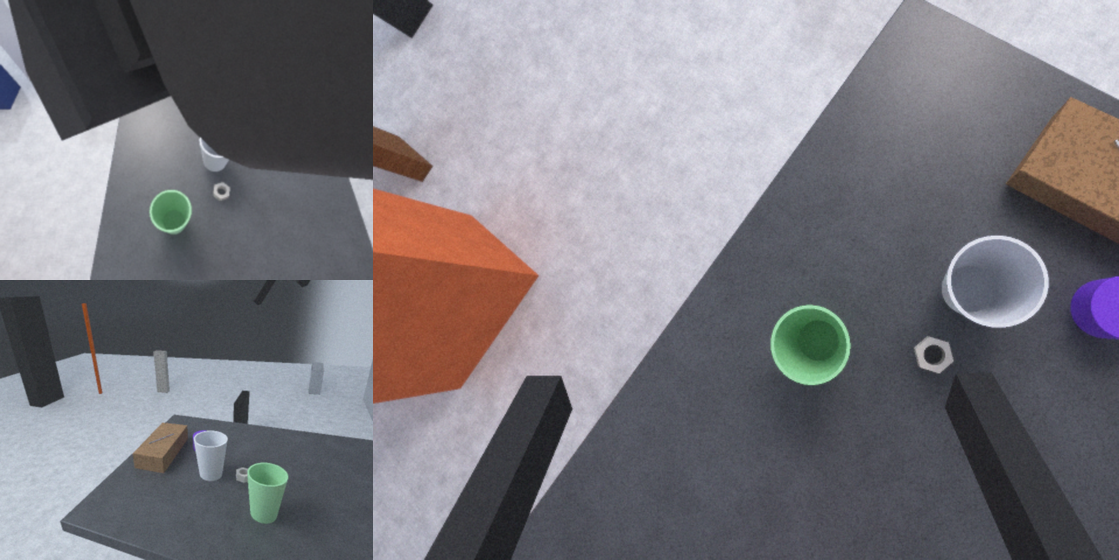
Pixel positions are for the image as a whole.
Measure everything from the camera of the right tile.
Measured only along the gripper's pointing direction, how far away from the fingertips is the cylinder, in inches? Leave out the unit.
9.5
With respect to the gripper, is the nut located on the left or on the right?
right
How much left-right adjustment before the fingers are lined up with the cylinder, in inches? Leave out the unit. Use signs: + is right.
12.0
